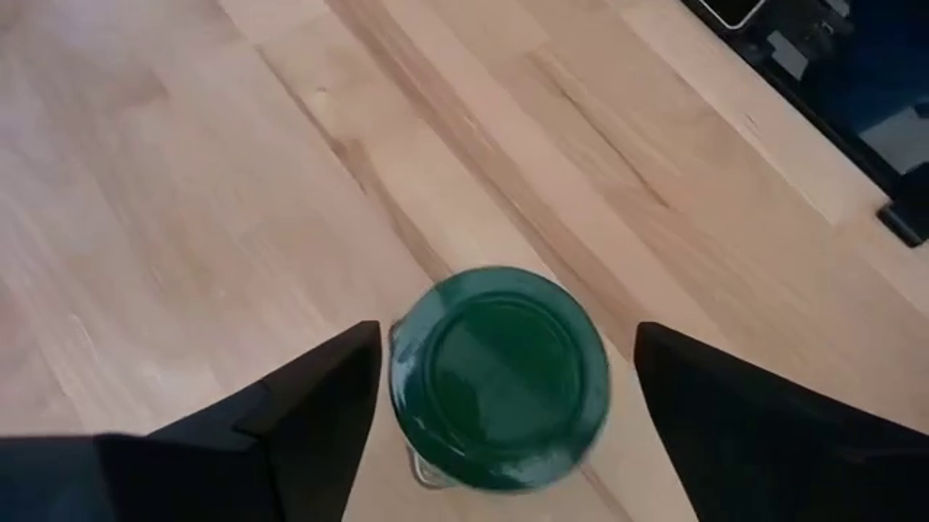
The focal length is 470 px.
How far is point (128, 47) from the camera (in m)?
0.230
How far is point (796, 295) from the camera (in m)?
0.228
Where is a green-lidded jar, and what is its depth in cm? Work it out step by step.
Position in the image: (498, 357)
Opposite edges: (499, 267), (499, 490)
Size in the image = 490 - 267 = 223 px
Real size: about 4.3 cm
Distance from the camera = focal length * real size / size in the image = 470 * 4.3 / 223 = 9.1 cm
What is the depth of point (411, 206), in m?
0.219
